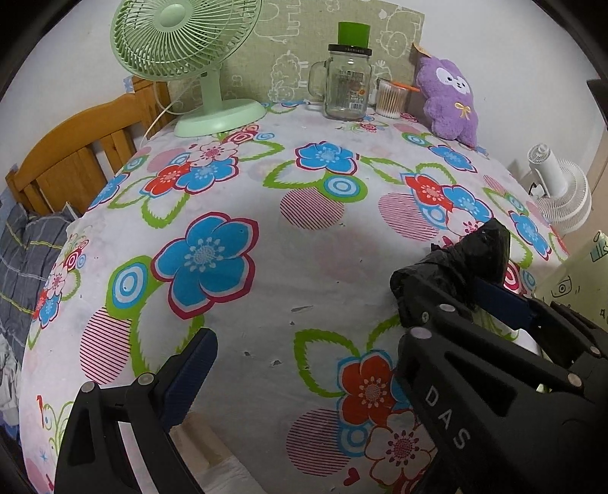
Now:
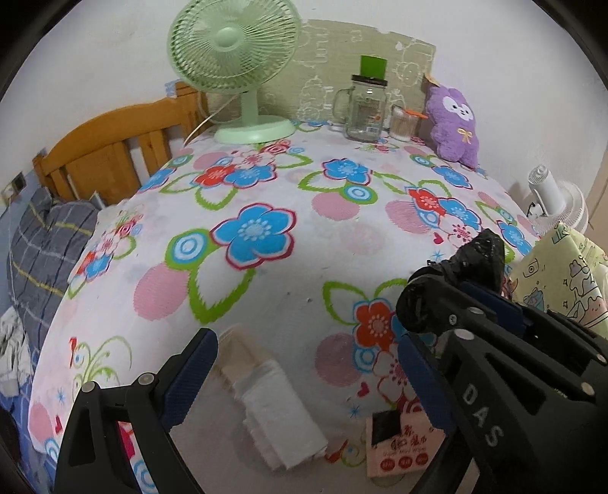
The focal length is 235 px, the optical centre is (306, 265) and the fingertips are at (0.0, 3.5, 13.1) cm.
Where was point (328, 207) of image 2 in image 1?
[303, 211]
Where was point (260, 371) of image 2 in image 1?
[216, 471]
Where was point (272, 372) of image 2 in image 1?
[231, 472]
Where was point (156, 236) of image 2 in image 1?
[99, 269]
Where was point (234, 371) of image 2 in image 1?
[189, 464]
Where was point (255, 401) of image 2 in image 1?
out of view
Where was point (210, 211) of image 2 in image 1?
[155, 230]
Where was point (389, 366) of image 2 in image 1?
[386, 444]
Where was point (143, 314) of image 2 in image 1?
[90, 375]
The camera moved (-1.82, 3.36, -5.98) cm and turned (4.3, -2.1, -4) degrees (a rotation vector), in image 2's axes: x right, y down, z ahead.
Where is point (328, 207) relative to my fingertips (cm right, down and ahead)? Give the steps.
Match in image 1: (303, 211)
Lens distortion: small
Corrected for the turn = (303, 211) rotated by (-4.3, 2.1, 4) degrees = (315, 229)
Shift in y = 229 - 207 = 22 px
Pixels from centre = 229 - 265 = -36 px
Depth = (focal length * move down - pixels from centre * move ahead) / shift = (235 * 3.36 - (-36) * (-5.98)) / 22 = (789.6 - 215.28) / 22 = 574.32 / 22 = 26.1 cm
Right of the camera ≈ 2.5 cm
Down from the camera ≈ -6.6 cm
From the fingertips = (right, down, depth) - fingertips = (2.5, -6.6, 26.1) - (0.0, 3.5, 13.1) = (2.5, -10.1, 13.0) cm
If I closed now, would that point be between the fingertips? no
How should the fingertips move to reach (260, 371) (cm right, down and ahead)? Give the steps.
Match in image 1: (216, 471)
Lens distortion: too large to triangulate
Depth ≈ 12.4 cm
Right of the camera ≈ -2.7 cm
Down from the camera ≈ 6.1 cm
From the fingertips = (right, down, depth) - fingertips = (-2.7, 6.1, 12.4) - (0.0, 3.5, 13.1) = (-2.7, 2.6, -0.7) cm
If I closed now, would that point be between the fingertips? no
